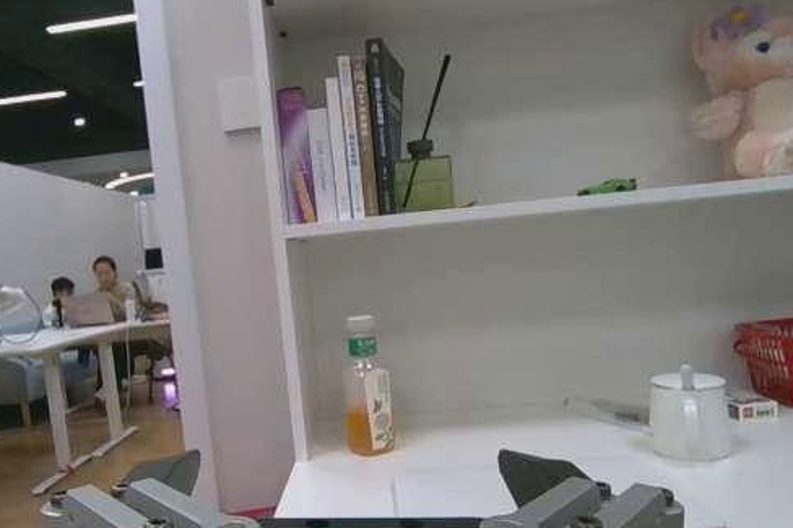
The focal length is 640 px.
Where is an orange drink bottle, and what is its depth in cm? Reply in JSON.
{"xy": [368, 387], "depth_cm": 92.4}
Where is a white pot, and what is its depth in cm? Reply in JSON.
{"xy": [688, 415], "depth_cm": 78.5}
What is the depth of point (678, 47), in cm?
105.4
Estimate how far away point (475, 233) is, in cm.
111.5
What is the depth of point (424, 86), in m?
1.100
